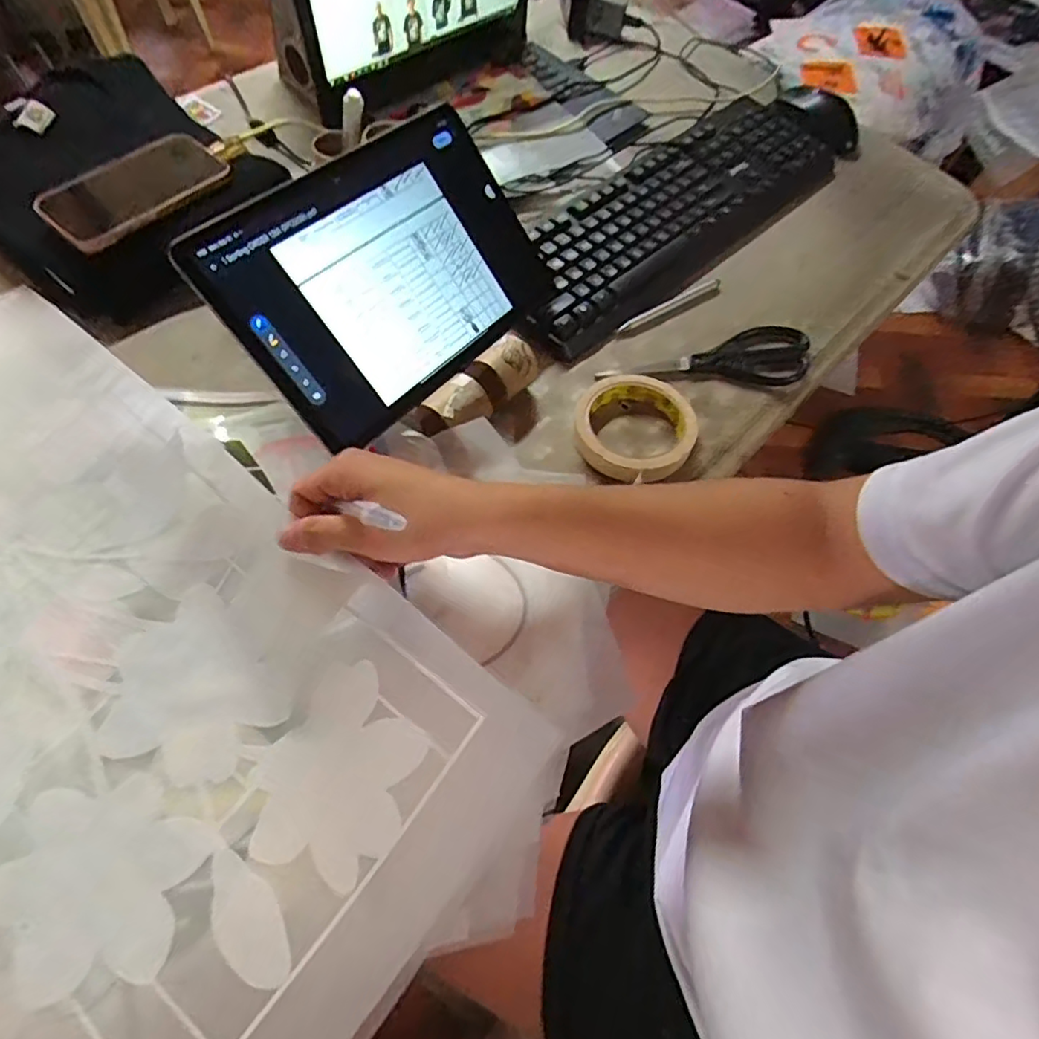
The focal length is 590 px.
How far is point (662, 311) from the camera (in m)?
0.55
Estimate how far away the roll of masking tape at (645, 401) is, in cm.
47.5
